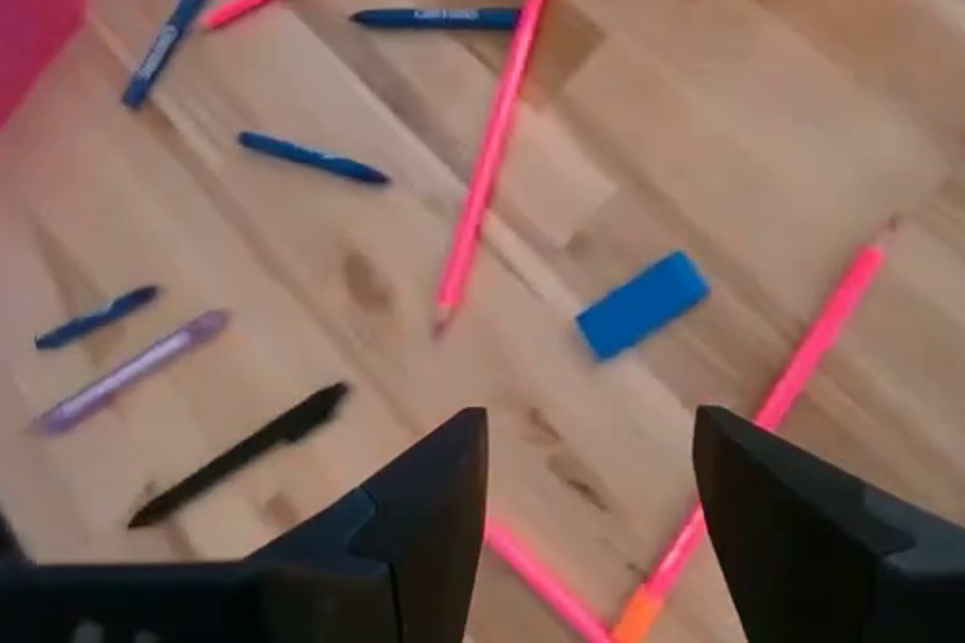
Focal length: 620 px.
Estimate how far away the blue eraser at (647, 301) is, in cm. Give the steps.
Physical span: about 5.2 cm
Edge pixels: (584, 343), (698, 269)
Span in the image = sqrt((698 - 584)^2 + (343 - 269)^2) = 136 px
Depth = focal length * physical span / span in the image = 620 * 5.2 / 136 = 23.7 cm
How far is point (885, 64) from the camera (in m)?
0.23
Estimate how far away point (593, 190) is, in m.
0.26
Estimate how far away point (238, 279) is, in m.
0.31
